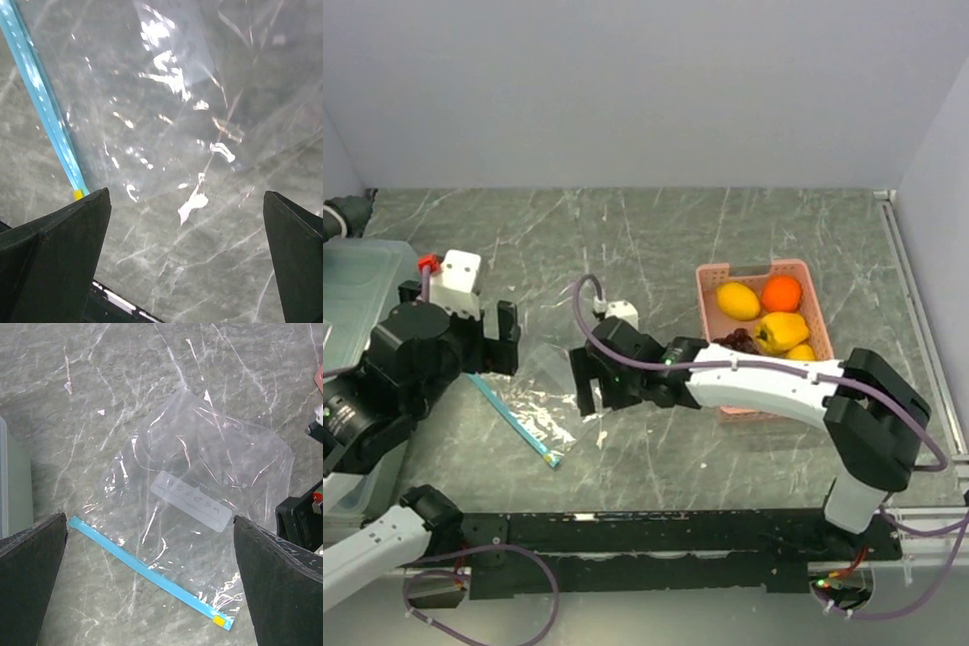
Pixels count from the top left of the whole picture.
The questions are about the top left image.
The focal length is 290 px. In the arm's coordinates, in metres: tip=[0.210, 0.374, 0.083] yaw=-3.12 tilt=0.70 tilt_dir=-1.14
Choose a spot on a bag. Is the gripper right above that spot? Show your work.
Bag: pixel (210, 87)
Going straight down, the gripper lands at: (221, 164)
Error right in the image: about -0.009 m
Error up in the image: about 0.055 m
Image right, in the arm's axes = (cos(yaw), sin(yaw)) = (cos(-3.12), sin(-3.12)) = (-1.000, -0.022)
Image up, in the arm's axes = (-sin(yaw), cos(yaw)) = (0.022, -1.000)
Move = error right * image right + error up * image up = -0.009 * (-1.000, -0.022) + 0.055 * (0.022, -1.000) = (0.010, -0.055) m
Goal = tip + move = (0.210, 0.374) + (0.010, -0.055) = (0.220, 0.319) m
Distance to move = sqrt(0.010^2 + (-0.055)^2) = 0.056 m
Lined up (within 0.02 m)? 0.056 >= 0.02, so no
